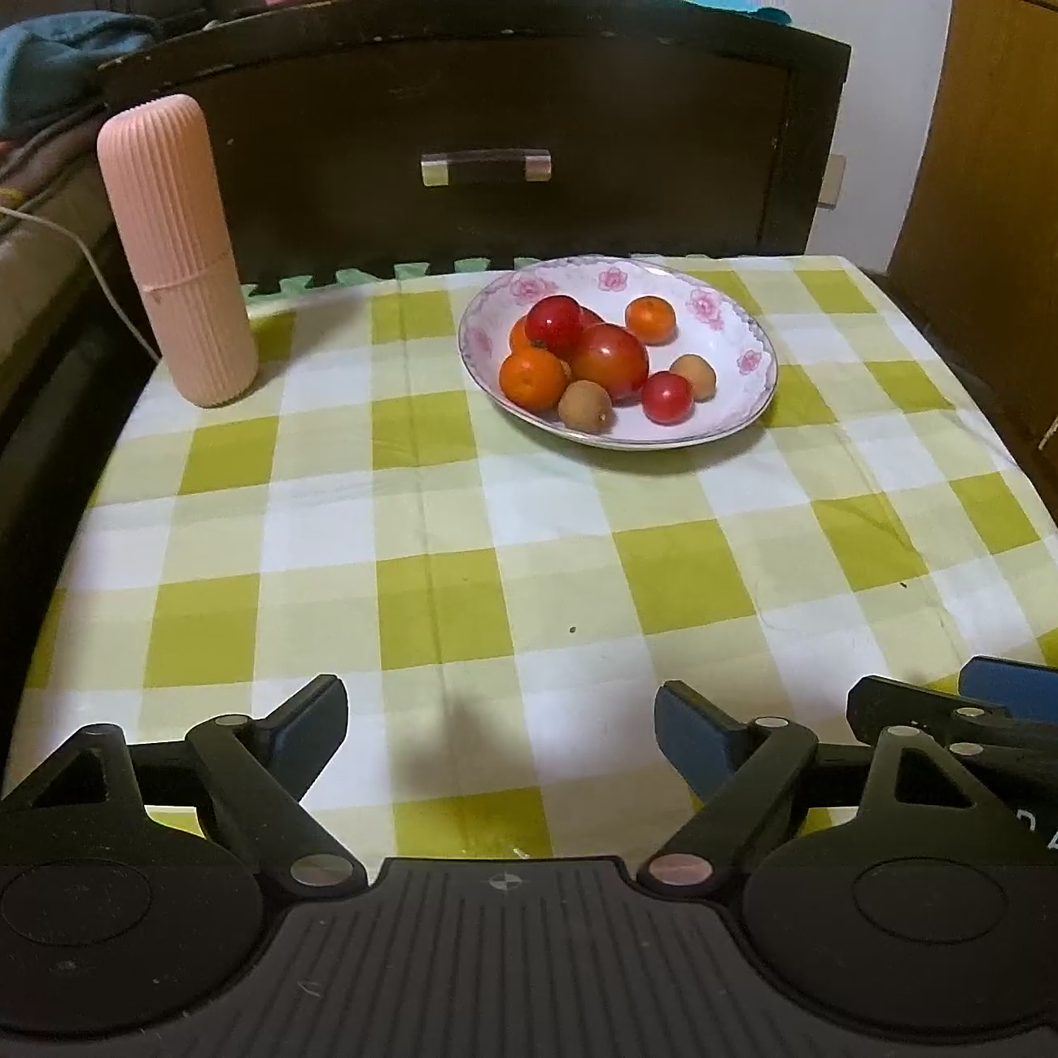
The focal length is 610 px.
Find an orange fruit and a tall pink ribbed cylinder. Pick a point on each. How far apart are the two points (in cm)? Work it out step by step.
Orange fruit: pixel (531, 376), depth ≈ 29.1 cm
Tall pink ribbed cylinder: pixel (155, 152), depth ≈ 20.6 cm
Offset across the image ≈ 20.6 cm
Depth offset = 29.1 - 20.6 = 8.5 cm
Straight-line distance = √(offset across the image² + depth offset²) = √(20.6² + 8.5²) = 22.3 cm
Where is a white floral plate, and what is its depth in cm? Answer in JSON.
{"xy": [716, 328], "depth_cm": 35.8}
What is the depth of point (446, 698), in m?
0.24
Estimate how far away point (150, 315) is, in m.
0.28
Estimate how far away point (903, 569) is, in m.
0.27
